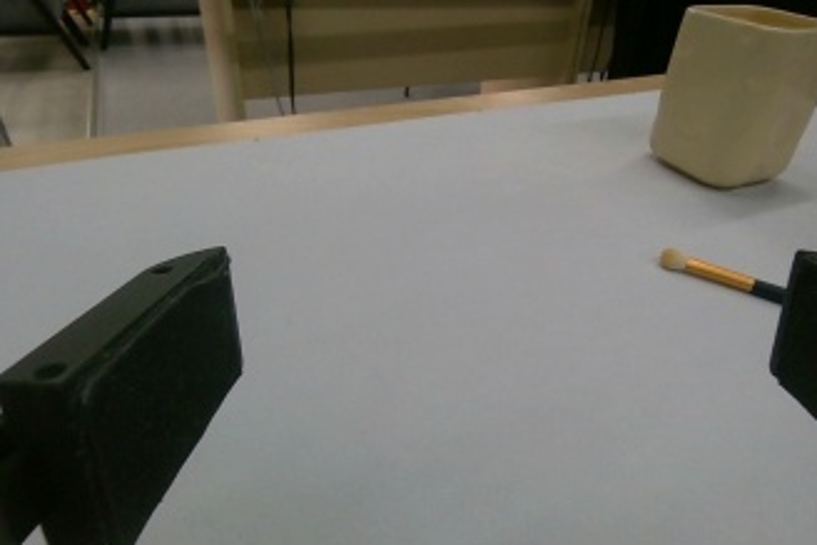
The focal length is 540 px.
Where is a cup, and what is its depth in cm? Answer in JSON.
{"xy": [753, 53], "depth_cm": 33.4}
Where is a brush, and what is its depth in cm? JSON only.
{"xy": [678, 262], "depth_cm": 29.2}
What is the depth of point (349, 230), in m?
0.308
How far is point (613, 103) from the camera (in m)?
0.534
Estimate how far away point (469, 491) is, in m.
0.178
